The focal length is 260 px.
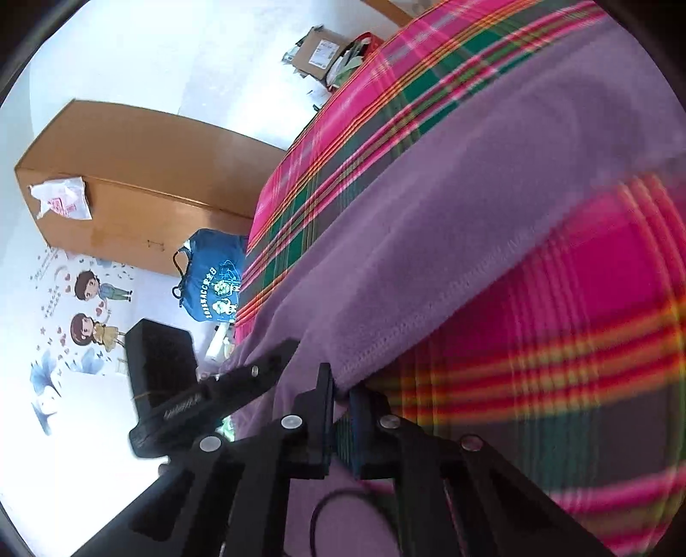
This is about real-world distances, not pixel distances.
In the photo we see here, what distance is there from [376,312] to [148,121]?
1.488m

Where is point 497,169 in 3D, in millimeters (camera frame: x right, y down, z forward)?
(67, -56, 88)

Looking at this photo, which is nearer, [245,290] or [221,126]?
[245,290]

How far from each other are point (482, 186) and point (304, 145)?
1.157ft

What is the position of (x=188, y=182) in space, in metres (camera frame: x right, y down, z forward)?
(-0.645, -0.502, 0.898)

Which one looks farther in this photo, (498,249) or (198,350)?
(198,350)

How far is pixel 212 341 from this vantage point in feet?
4.514

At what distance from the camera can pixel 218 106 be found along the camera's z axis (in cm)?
92.9

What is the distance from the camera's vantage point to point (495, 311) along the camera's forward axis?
9.8cm

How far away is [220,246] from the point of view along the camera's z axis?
0.743m

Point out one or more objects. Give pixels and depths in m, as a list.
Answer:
- purple garment (428,266): 0.109 m
- blue bag (212,281): 0.726 m

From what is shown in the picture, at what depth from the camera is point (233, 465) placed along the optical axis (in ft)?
0.208

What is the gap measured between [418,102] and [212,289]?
2.422ft

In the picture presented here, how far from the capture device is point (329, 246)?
0.198 meters

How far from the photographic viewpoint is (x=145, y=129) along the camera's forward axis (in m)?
0.790

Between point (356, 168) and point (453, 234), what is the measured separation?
14.8 cm

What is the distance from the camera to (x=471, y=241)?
0.098m

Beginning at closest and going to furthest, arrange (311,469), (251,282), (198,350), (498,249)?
(311,469) < (498,249) < (251,282) < (198,350)
